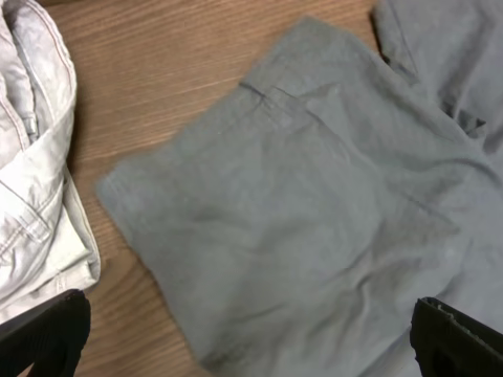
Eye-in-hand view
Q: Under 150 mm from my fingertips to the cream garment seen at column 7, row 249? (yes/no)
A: No
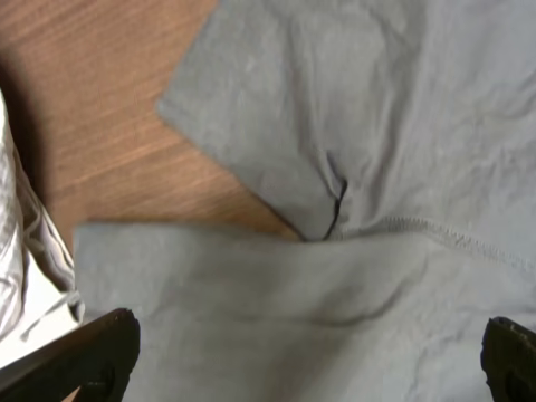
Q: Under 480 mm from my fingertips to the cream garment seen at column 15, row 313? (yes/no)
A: Yes
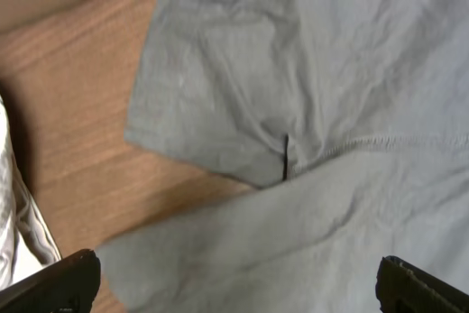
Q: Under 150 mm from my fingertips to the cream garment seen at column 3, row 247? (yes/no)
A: No
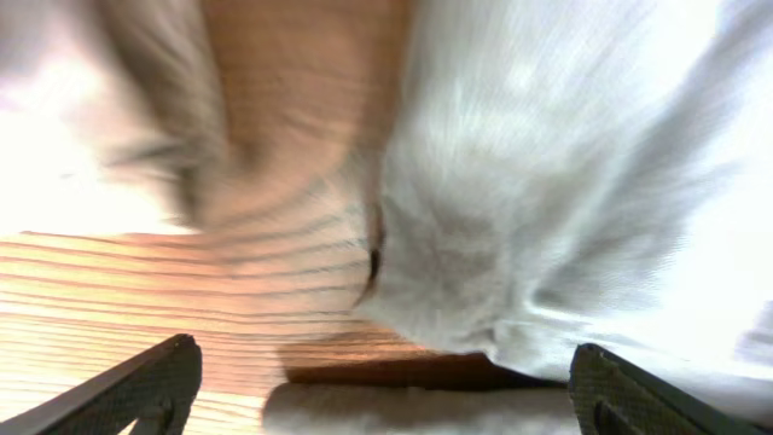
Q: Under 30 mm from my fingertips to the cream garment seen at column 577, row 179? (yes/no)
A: No
